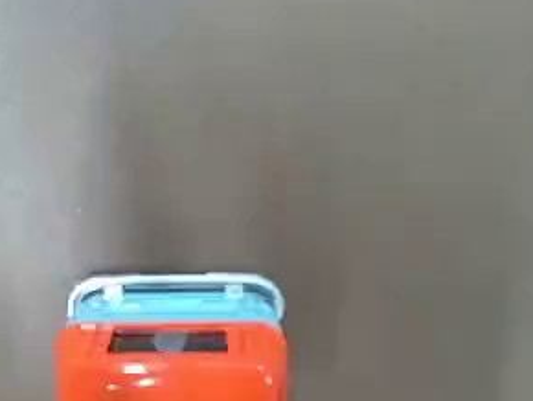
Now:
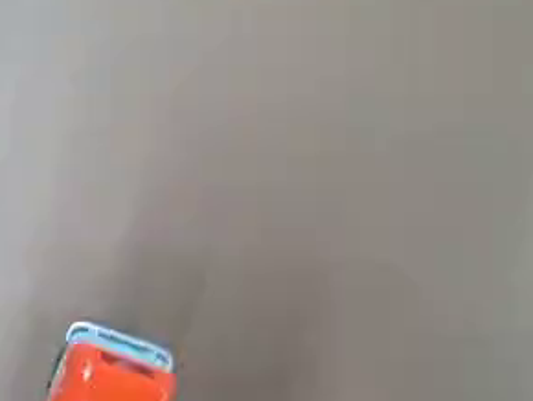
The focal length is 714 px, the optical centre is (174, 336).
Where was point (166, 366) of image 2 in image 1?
[266, 307]
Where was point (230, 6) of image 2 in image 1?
out of view
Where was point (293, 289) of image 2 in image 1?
[464, 58]
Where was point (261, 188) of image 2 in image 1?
out of view
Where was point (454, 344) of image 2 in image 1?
out of view
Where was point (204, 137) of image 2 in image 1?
out of view
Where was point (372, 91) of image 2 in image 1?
out of view
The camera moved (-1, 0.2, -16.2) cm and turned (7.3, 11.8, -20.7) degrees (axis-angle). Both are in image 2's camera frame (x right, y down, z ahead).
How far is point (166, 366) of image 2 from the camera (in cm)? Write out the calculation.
In image 1: (266, 307)
Lens distortion: small
With the camera's turn undone = (266, 307) rotated by (-7.3, -11.8, 20.7) degrees = (109, 404)
Parallax in x = 109 − 166 = -57 px
Pixels from centre = 109 − 174 = -65 px
Depth = (focal length × move right − pixels from centre × move ahead) / parallax = (714 × (-1) − (-65) × (-16.2)) / (-57) = (-714 − 1053) / (-57) = -1767 / (-57) = 31.0 cm
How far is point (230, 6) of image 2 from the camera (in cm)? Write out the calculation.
In image 1: out of view, so can't triangulate
Depth ≈ 31.1 cm
